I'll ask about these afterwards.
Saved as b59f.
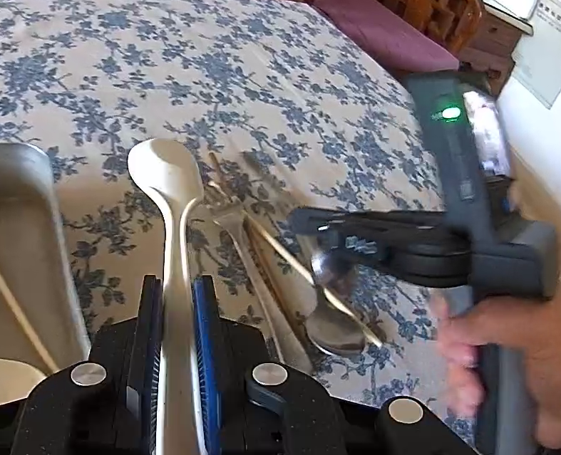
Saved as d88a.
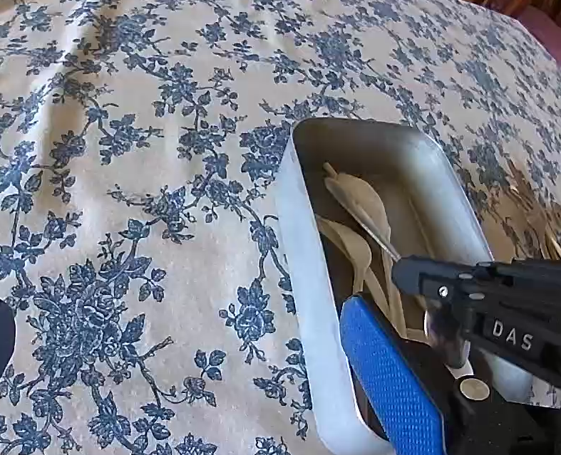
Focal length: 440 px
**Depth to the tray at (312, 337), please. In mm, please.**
Roughly 235 mm.

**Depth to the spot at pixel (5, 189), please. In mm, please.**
Depth: 250 mm.

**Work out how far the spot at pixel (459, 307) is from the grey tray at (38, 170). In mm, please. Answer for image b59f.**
Roughly 279 mm.

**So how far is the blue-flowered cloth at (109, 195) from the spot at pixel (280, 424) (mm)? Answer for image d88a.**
Close to 180 mm.

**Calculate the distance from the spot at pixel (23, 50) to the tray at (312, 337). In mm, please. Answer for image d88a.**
Roughly 360 mm in a straight line.

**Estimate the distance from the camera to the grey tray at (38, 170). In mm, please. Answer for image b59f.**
The grey tray at (38, 170) sits about 264 mm away.

